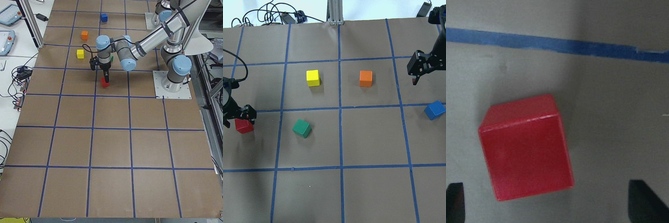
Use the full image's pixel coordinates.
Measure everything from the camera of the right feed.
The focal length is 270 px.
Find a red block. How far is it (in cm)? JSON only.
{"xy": [527, 148], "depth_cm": 15.7}
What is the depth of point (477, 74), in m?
0.197
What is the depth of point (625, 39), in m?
0.190
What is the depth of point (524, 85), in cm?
19.8
